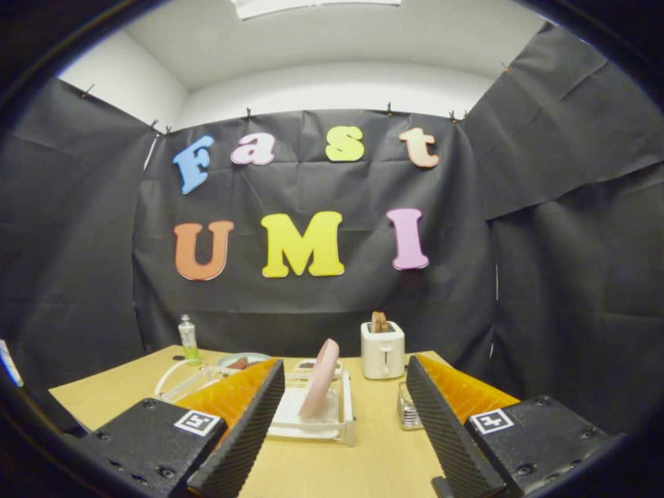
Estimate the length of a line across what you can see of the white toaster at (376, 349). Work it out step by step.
Real size ≈ 12.2 cm
Edges: (361, 350), (404, 349)
Size in the image = √((404 - 361)² + (350 - 349)²) = 43 px
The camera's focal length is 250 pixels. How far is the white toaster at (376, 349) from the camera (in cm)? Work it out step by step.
Distance = focal length × real size / size in the image = 250 × 12.2 / 43 = 70.9 cm
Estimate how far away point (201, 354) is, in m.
0.796
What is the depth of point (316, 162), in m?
1.102
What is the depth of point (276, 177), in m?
1.074
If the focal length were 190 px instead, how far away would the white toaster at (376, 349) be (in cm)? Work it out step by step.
Distance = focal length × real size / size in the image = 190 × 12.2 / 43 = 53.9 cm
